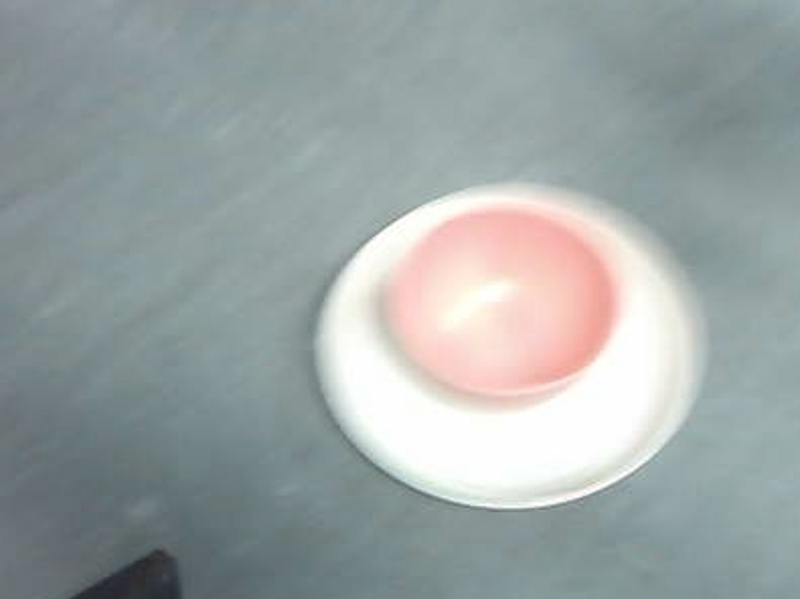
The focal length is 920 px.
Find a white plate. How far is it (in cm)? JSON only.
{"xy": [464, 450], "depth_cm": 48.0}
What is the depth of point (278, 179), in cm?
57.6
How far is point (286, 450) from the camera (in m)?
0.48
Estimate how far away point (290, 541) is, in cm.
45.2
